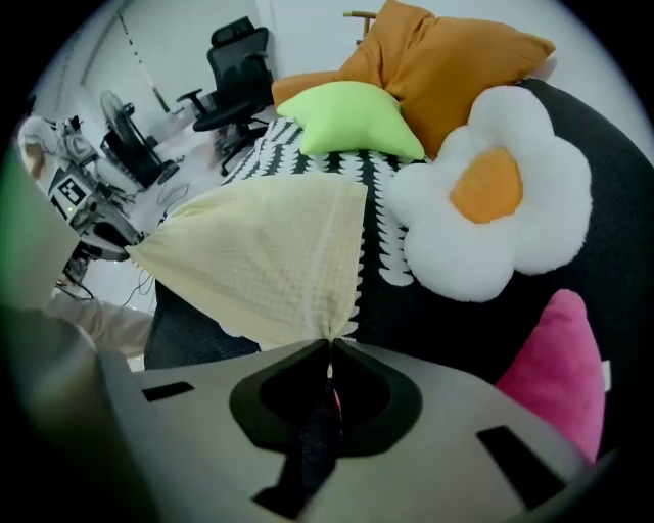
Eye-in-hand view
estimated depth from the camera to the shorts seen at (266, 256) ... 0.18 m.
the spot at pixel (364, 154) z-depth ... 0.28 m.
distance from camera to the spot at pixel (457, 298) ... 0.14 m.
